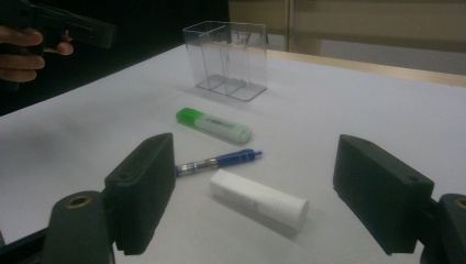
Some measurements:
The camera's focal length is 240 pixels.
Query: the green highlighter broader than 6 centimeters
Result: No
Query: From this vantage point, how far off is the blue pen?
Result: About 26.6 centimeters
